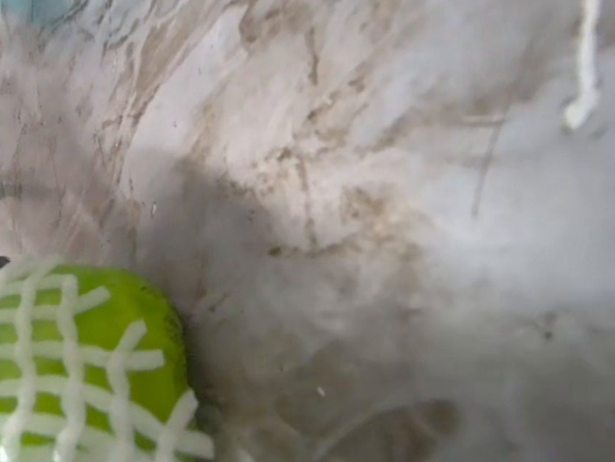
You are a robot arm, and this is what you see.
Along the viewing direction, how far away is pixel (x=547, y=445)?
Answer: 2.8 inches
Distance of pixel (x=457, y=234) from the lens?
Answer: 3.1 inches
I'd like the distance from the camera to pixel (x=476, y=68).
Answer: 3.0 inches
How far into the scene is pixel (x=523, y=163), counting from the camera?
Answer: 2.9 inches
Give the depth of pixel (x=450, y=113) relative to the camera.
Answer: 3.1 inches
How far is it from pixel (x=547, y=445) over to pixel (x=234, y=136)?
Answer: 3.2 inches
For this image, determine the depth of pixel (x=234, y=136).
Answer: 4.6 inches
